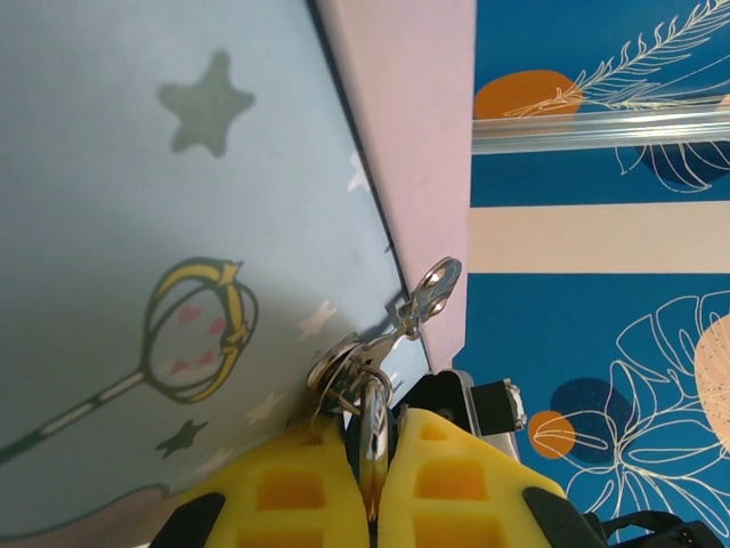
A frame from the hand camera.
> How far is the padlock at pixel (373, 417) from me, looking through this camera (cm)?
7.7
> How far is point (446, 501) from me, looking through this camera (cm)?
6.0
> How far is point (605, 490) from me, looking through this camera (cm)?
57.0
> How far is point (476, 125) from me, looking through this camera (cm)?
73.2
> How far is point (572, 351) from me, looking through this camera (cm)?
63.0
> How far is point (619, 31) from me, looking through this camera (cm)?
54.6
